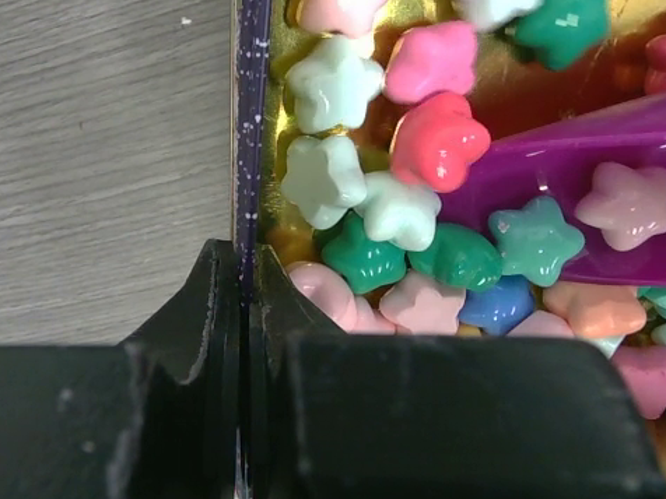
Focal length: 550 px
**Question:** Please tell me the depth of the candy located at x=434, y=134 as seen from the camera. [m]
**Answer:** ~0.144 meters

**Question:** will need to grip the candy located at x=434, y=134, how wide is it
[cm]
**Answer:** ~2.3 centimeters

